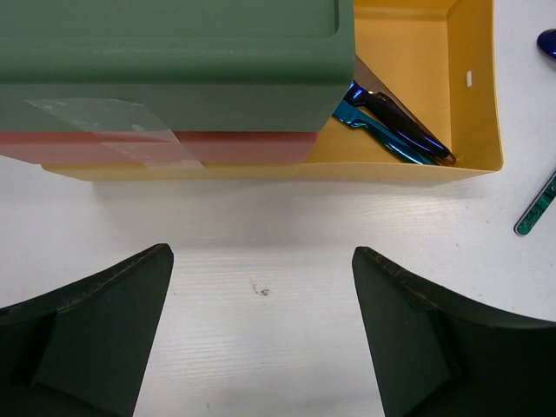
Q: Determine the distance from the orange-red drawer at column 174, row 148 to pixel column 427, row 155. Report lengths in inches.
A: 9.7
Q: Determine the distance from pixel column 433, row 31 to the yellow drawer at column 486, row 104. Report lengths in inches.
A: 4.5
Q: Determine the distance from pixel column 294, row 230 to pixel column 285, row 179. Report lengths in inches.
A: 2.0
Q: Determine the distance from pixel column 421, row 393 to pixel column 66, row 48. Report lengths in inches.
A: 5.7
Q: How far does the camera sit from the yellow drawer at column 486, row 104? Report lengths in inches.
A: 11.3
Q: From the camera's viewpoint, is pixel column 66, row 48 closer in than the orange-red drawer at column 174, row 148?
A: yes
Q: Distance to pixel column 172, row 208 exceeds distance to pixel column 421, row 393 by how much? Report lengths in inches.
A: 9.5
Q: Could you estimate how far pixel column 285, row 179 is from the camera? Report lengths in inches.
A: 12.9
